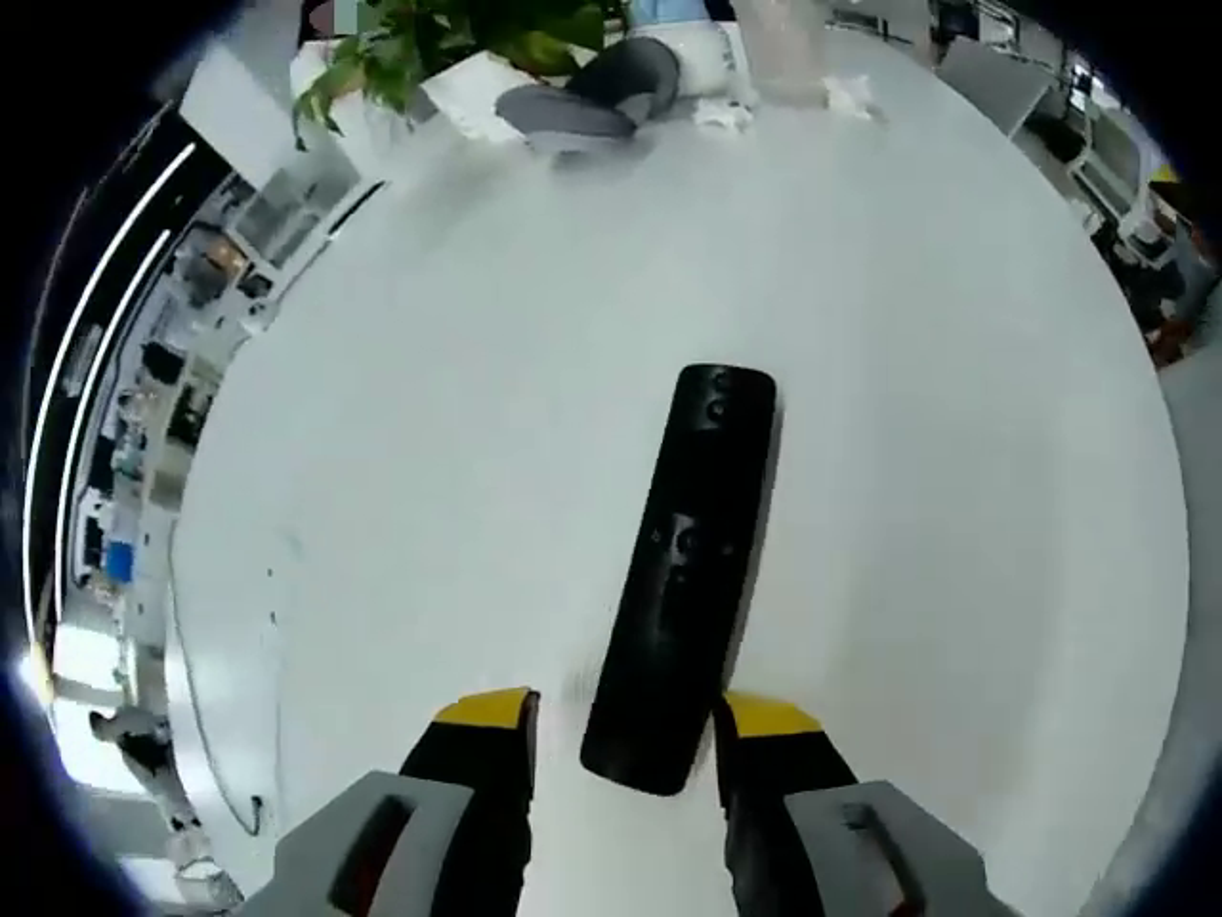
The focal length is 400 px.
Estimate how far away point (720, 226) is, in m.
0.180
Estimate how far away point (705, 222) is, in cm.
18.3
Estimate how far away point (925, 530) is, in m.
0.118
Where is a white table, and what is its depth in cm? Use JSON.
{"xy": [382, 478], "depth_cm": 19.0}
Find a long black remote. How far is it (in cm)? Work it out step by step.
Pixel: (684, 574)
Edges: (631, 563), (749, 594)
Size in the image = √((749 - 631)² + (594 - 563)²) = 122 px
Real size ≈ 4.0 cm
Depth = focal length · real size / size in the image = 400 · 4.0 / 122 = 13.1 cm
